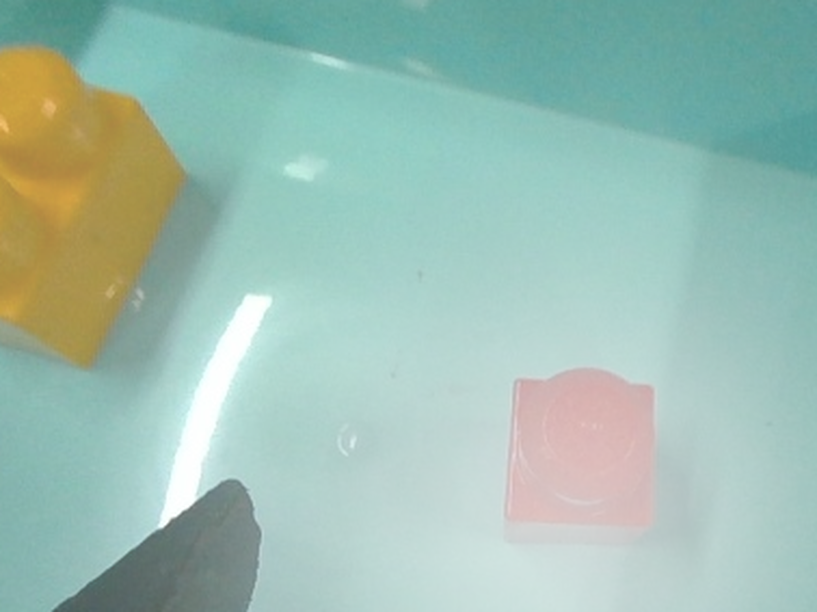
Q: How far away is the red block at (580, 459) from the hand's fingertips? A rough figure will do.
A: 2 inches.
